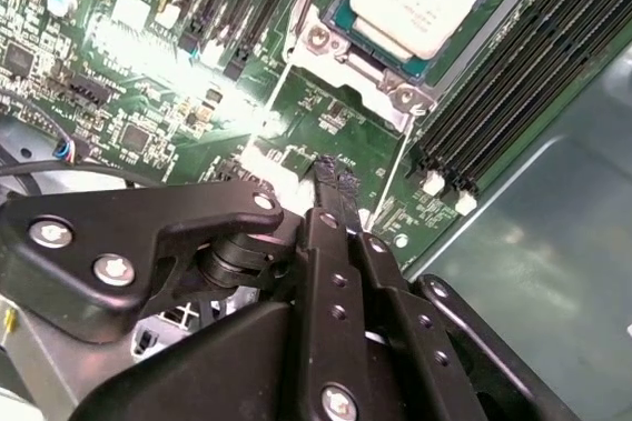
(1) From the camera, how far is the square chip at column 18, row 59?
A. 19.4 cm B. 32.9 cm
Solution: A
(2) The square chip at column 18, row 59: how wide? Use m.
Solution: 0.012 m.
